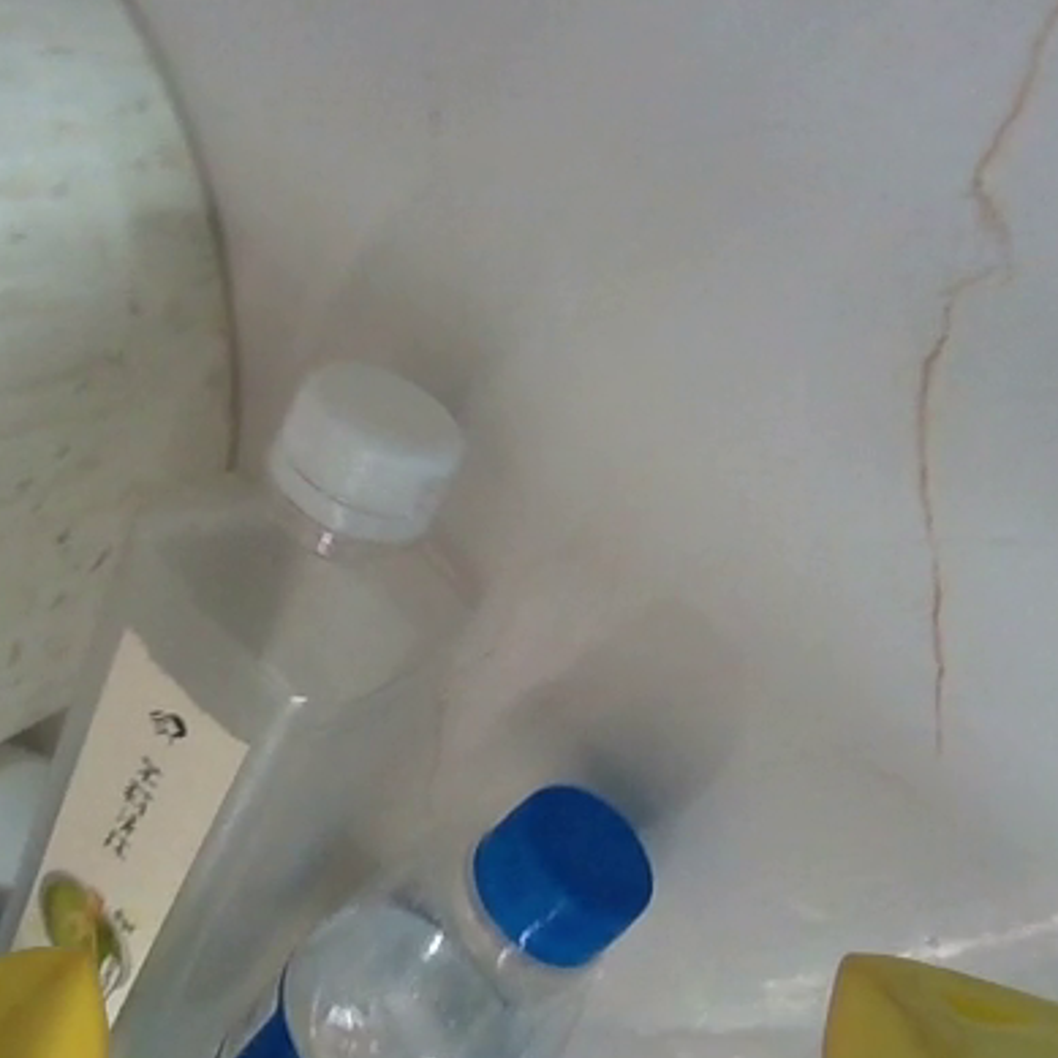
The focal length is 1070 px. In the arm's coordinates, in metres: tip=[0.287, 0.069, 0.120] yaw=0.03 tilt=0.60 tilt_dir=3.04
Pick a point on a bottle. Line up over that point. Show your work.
Bottle: at (431, 999)
Going straight down, the gripper lands at: (834, 615)
Error right in the image ≈ -0.052 m
Error up in the image ≈ -0.075 m
Image right, in the arm's axes = (cos(yaw), sin(yaw)) = (cos(0.03), sin(0.03)) = (1.000, 0.030)
Image up, in the arm's axes = (-sin(yaw), cos(yaw)) = (-0.030, 1.000)
Move = error right × image right + error up × image up = -0.052 × (1.000, 0.030) + (-0.075) × (-0.030, 1.000) = (-0.050, -0.077) m
New position = tip + move = (0.287, 0.069) + (-0.050, -0.077) = (0.237, -0.008) m
Length of the move = √((-0.050)² + (-0.077)²) = 0.092 m
Lined up before moving (within 0.02 m)? 0.092 ≥ 0.02, so no
